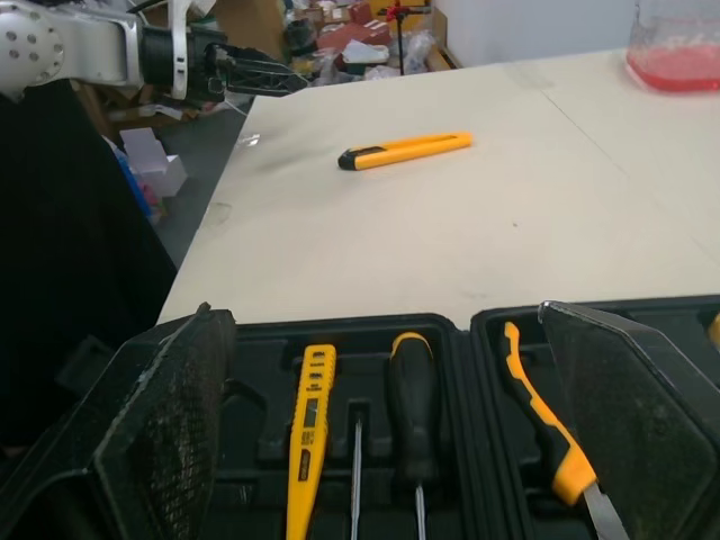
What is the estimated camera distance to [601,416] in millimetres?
76

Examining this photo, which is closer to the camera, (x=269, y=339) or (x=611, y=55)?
(x=269, y=339)

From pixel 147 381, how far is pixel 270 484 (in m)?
0.167

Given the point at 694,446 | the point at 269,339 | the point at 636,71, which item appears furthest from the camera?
the point at 636,71

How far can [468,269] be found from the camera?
1.039 feet

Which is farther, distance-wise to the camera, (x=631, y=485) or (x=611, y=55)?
(x=611, y=55)

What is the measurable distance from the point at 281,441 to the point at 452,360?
9.4cm

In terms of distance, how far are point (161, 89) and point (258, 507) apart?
370 mm

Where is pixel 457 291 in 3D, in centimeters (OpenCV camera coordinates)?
(6.5, 1.4, 30.0)

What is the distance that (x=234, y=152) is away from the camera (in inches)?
20.71

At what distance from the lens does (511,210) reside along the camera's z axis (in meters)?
0.366

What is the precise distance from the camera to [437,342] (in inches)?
9.59

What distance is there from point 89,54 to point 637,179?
0.470 metres

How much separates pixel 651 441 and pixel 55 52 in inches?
16.61

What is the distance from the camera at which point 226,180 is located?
1.545ft

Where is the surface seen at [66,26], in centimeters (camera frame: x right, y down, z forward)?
(-22.2, -18.6, 33.1)

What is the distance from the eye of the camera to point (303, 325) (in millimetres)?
262

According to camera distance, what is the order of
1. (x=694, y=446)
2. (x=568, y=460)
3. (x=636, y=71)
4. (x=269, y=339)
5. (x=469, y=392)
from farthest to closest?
(x=636, y=71) > (x=269, y=339) > (x=469, y=392) > (x=568, y=460) > (x=694, y=446)

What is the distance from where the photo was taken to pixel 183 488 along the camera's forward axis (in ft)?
0.219

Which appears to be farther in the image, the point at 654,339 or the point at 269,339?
the point at 269,339

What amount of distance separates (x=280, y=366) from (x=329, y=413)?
0.142ft

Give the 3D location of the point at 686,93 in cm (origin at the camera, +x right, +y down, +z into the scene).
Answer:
(37.3, -20.4, 49.9)

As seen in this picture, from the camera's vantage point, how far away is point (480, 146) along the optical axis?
460 mm
